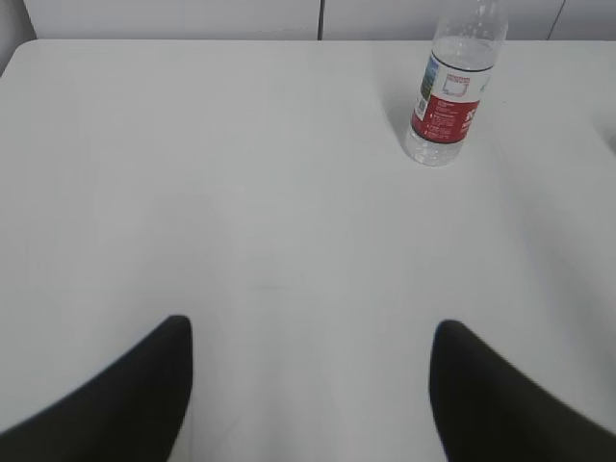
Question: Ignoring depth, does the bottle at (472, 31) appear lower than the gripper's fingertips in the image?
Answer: No.

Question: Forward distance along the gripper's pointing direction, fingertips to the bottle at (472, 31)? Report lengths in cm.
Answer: 34.1cm.

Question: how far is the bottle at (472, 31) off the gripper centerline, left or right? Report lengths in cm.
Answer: Right 13.7cm.

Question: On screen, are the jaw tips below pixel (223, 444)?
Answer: No.

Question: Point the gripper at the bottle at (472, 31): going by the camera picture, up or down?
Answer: Up.

